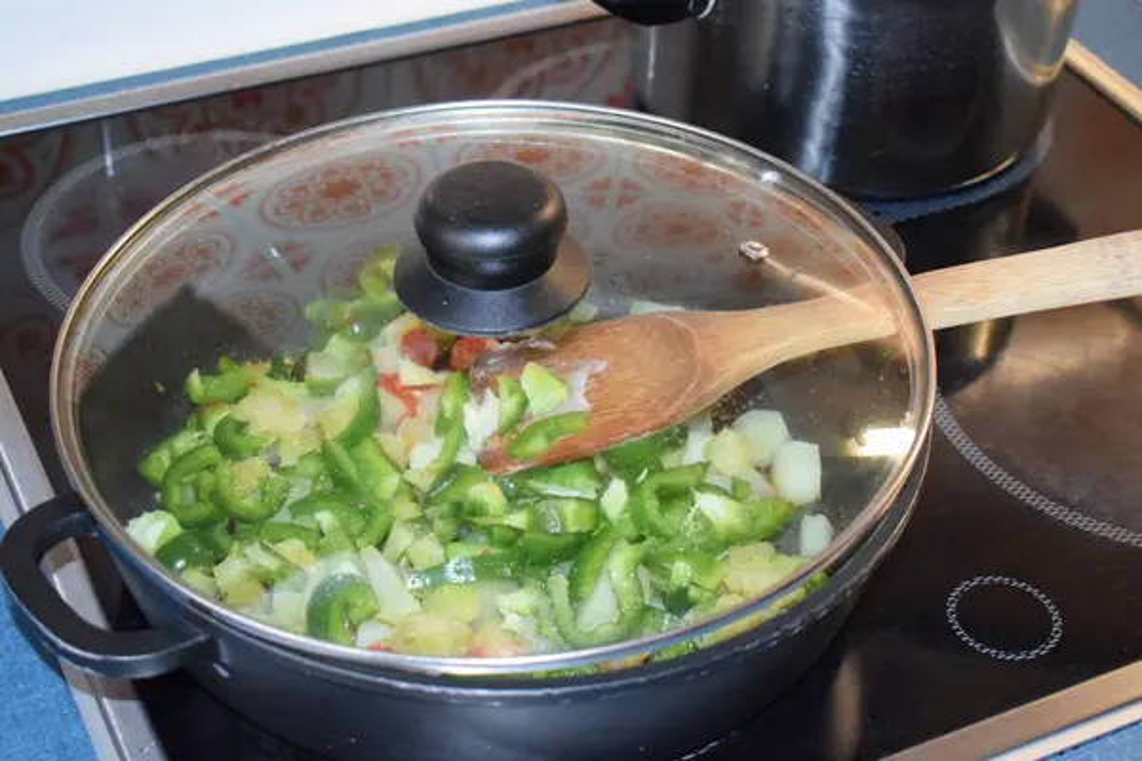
how long the glass lid at [343, 299] is?
288 mm.
Checking: how far is the glass lid at [343, 299] from the diced onion at [389, 586]?
121 mm.
Tell me the distance from the camera to the diced onion at [389, 586].
586 mm.
